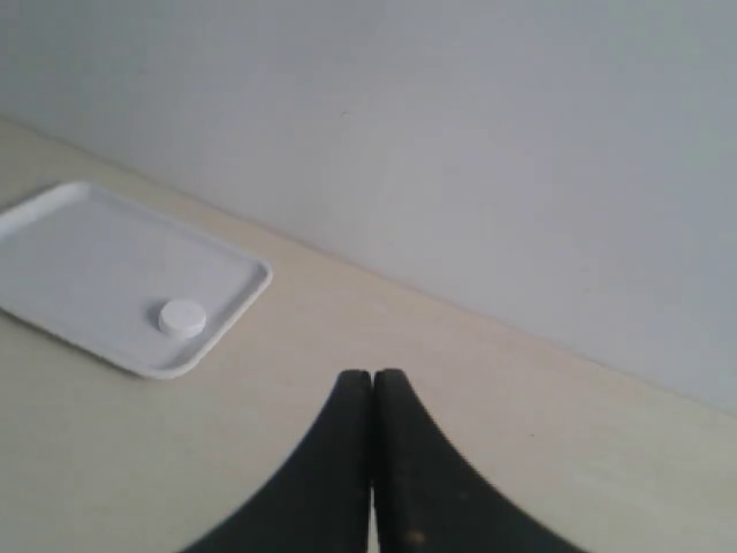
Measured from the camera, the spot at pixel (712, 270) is 0.53 meters away.
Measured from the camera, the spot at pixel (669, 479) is 0.52 meters away.
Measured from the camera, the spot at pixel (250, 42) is 0.57 meters away.
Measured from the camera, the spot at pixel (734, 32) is 0.44 meters away.
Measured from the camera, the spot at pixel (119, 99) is 0.66 meters away.
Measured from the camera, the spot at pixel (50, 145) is 0.70 meters away.
